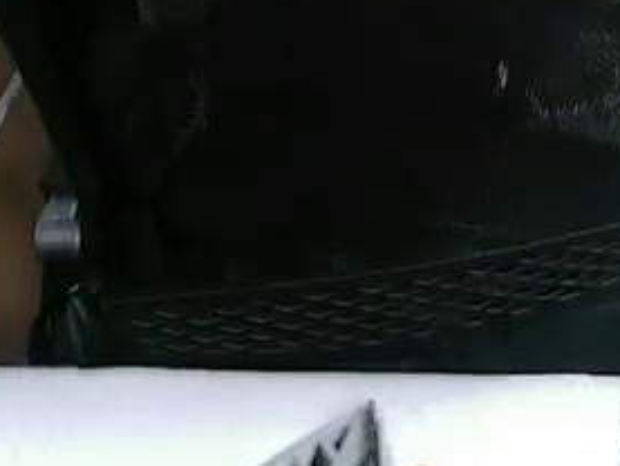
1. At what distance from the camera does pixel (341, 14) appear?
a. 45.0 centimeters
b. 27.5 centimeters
a
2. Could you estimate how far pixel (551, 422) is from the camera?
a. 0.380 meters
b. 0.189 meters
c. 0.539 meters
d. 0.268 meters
a
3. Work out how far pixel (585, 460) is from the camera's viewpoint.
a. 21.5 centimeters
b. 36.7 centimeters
b
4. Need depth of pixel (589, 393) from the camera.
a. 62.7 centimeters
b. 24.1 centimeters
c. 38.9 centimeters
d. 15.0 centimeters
c
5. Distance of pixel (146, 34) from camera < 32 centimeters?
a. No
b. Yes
a
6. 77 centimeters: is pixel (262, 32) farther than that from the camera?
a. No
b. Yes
a
